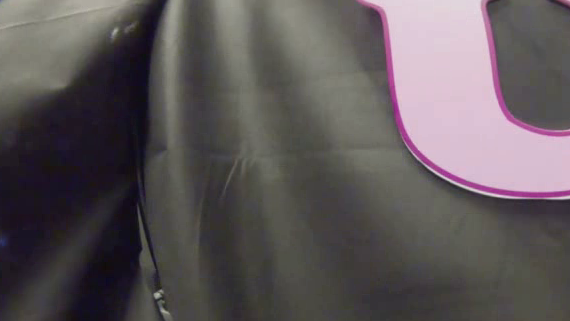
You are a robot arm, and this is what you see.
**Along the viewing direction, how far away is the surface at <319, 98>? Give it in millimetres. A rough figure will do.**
280

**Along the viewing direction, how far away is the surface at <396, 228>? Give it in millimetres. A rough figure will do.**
246

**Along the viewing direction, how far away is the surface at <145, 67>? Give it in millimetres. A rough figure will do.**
338

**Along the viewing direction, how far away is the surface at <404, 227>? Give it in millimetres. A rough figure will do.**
244

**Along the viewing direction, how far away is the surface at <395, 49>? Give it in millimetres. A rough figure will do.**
248

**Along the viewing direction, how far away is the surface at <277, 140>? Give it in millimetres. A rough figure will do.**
293

